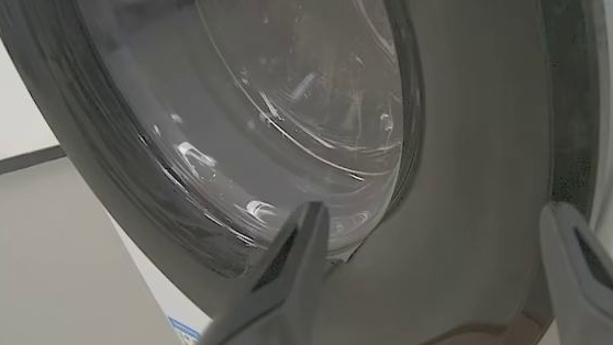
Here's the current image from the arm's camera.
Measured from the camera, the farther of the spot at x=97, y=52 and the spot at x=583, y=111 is the spot at x=97, y=52.
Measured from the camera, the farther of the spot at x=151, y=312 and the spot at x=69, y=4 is the spot at x=151, y=312.
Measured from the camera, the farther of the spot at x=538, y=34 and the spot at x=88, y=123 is the spot at x=88, y=123.
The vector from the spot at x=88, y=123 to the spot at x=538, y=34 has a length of 41.4 cm.
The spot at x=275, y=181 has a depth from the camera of 44.6 cm.
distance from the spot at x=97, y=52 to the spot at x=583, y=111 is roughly 40.0 cm
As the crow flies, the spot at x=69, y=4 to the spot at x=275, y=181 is 20.1 cm.
